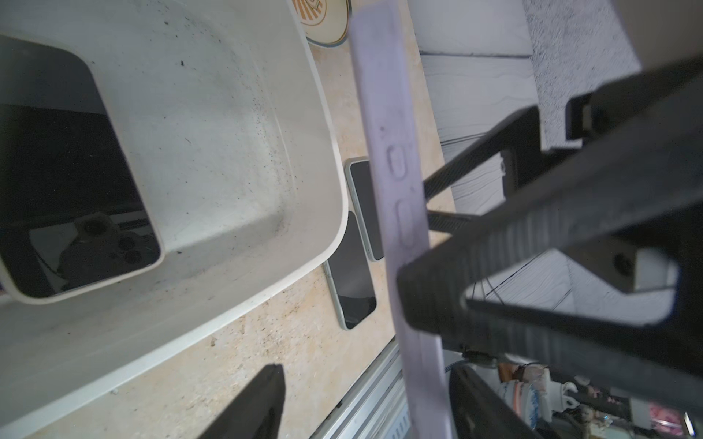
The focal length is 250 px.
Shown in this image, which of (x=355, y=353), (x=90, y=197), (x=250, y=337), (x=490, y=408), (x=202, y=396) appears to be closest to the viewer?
(x=490, y=408)

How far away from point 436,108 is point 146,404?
0.701 m

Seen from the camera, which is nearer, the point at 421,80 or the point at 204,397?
the point at 204,397

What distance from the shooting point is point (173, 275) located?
200 mm

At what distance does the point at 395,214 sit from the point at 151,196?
0.715 ft

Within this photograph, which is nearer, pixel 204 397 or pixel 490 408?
pixel 490 408

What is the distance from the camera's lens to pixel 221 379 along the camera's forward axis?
0.724 feet

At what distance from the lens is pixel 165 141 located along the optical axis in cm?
20.5

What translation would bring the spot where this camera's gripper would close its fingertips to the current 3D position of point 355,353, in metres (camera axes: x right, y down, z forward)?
(-0.003, 0.114, 0.250)

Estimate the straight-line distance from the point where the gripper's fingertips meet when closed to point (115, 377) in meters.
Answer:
0.125

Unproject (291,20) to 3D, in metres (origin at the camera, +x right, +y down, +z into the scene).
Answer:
(-0.059, -0.172, 0.216)

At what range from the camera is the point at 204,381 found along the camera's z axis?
0.694ft

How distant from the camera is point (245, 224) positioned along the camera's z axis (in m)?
0.246

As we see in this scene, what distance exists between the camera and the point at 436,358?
7.5 cm

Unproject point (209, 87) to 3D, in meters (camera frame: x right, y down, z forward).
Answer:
(-0.141, -0.126, 0.234)

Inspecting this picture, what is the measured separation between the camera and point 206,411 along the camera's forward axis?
0.690ft

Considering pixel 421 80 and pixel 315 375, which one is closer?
pixel 315 375

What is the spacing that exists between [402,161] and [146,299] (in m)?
0.221

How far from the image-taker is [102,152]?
0.568 ft

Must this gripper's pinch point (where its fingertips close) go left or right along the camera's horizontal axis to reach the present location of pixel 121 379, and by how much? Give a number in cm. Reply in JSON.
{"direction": "left", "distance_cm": 11.9}

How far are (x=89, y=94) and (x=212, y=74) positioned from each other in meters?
0.095

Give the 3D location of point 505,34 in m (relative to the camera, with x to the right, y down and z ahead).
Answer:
(0.321, -0.395, 0.534)

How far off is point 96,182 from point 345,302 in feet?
0.849

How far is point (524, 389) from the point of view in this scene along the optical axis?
65.4cm

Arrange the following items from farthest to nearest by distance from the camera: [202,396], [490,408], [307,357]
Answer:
[307,357]
[202,396]
[490,408]

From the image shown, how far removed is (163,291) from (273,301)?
9.7 cm

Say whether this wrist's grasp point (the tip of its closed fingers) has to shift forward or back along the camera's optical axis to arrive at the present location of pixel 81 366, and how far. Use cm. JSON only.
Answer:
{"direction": "forward", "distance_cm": 3.8}
